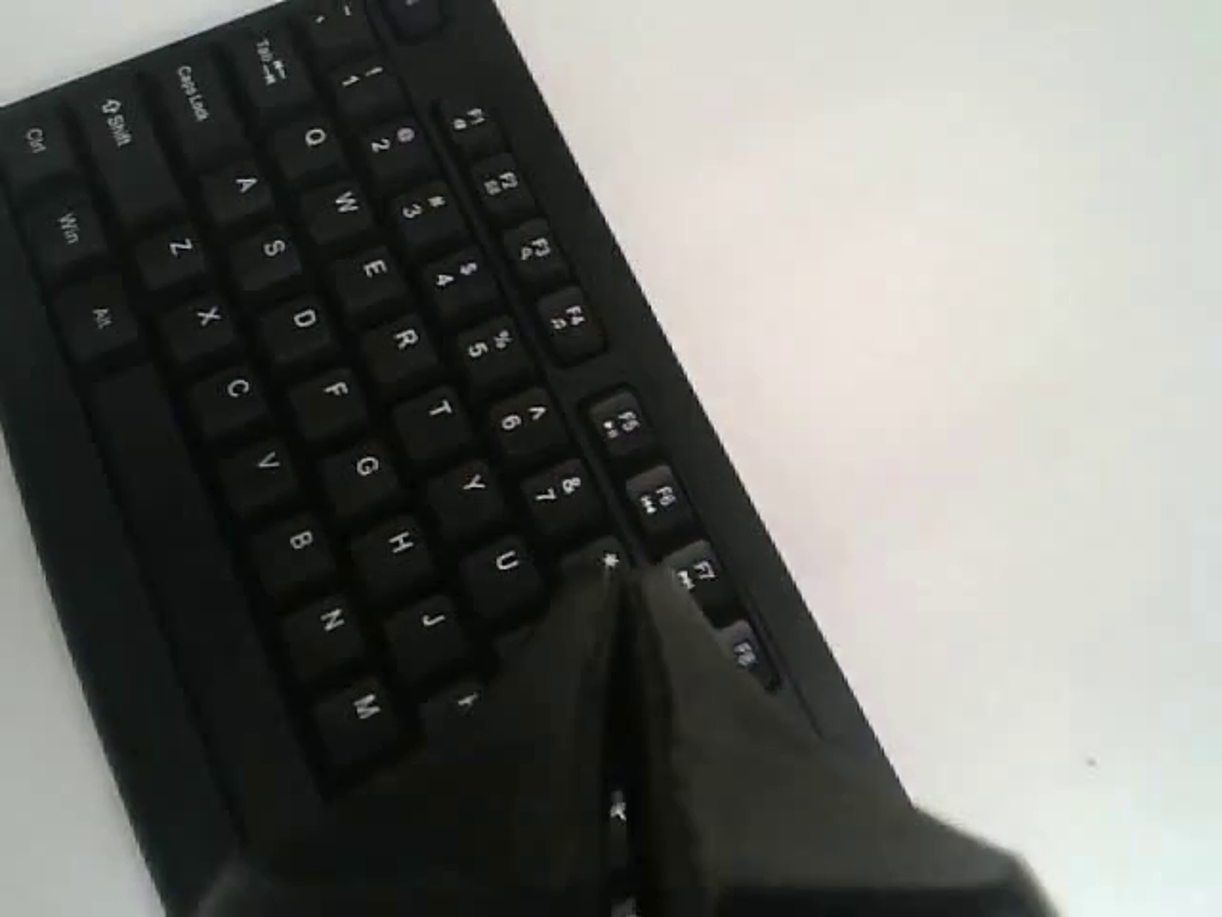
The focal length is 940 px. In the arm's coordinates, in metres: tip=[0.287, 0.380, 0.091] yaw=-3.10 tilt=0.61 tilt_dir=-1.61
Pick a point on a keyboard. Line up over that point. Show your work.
Keyboard: pixel (340, 377)
Going straight down, the gripper lands at: (582, 674)
Offset right in the picture ≈ -0.055 m
Offset up in the picture ≈ 0.063 m
Picture right, in the arm's axes = (cos(yaw), sin(yaw)) = (cos(-3.10), sin(-3.10)) = (-0.999, -0.042)
Picture up, in the arm's axes = (-sin(yaw), cos(yaw)) = (0.042, -0.999)
Move = offset right · picture right + offset up · picture up = -0.055 · (-0.999, -0.042) + 0.063 · (0.042, -0.999) = (0.058, -0.061) m
Target = tip + move = (0.287, 0.380) + (0.058, -0.061) = (0.345, 0.319) m
Length of the move = √(0.058² + (-0.061)²) = 0.084 m
Lined up before moving (within 0.02 m)? 0.084 ≥ 0.02, so no
